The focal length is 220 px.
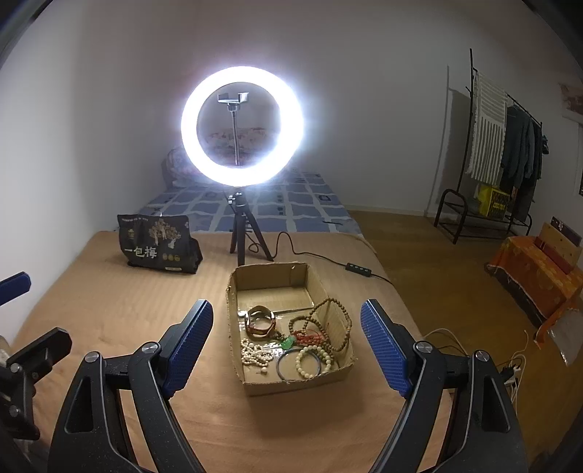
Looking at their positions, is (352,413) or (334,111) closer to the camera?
(352,413)

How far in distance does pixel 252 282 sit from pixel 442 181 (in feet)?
7.005

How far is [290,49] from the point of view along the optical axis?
118.0 centimetres

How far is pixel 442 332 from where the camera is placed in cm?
73.1

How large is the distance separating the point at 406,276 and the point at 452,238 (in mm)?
890

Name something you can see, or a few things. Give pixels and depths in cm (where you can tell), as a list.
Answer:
- small tripod (242, 233): 50.8 cm
- leather-strapped watch (261, 321): 40.4 cm
- black snack bag (157, 243): 49.8 cm
- open cardboard box (269, 282): 48.3 cm
- clothes rack (506, 153)
- thin metal bangle (287, 368)

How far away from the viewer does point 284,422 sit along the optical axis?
24.0cm

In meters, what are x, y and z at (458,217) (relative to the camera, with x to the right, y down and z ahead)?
(1.830, -0.255, 1.873)

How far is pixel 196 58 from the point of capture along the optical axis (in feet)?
3.735

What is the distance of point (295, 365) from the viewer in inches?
12.64

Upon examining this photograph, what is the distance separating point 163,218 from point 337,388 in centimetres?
50.2

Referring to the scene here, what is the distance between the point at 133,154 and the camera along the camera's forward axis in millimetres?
823

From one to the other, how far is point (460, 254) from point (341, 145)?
1251 mm

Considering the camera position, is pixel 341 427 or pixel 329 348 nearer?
pixel 341 427

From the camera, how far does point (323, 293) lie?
41.4 cm

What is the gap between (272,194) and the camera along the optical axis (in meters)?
1.136

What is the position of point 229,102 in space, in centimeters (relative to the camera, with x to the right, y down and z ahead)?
(-11.3, -27.7, 37.2)

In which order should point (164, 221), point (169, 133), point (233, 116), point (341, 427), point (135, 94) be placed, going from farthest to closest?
point (169, 133) > point (135, 94) > point (164, 221) > point (233, 116) > point (341, 427)
